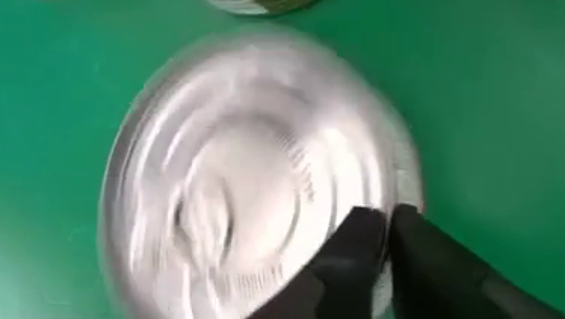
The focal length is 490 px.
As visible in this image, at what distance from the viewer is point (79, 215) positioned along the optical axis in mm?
192

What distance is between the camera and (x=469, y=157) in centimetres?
12.1

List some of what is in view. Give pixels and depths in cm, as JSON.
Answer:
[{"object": "blurred tin", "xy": [256, 195], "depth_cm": 12.8}]

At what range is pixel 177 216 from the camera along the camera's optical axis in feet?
0.444

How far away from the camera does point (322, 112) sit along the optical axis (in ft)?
0.404

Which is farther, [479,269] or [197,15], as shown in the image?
[197,15]

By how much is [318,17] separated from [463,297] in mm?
107

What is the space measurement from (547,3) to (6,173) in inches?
8.31

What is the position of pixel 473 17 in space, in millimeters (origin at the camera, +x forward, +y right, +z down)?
(125, 51, -38)

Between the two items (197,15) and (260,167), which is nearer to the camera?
(260,167)

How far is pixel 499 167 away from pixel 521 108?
0.052ft

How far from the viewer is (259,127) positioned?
0.424 ft

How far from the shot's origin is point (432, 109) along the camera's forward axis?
0.128 metres

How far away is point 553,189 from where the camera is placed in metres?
0.110

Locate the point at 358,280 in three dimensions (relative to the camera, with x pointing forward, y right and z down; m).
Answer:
(0.068, 0.011, 0.017)

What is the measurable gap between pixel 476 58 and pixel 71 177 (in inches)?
6.03

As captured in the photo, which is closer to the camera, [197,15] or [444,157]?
[444,157]

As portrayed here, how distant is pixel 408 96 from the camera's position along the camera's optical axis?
13.1 centimetres
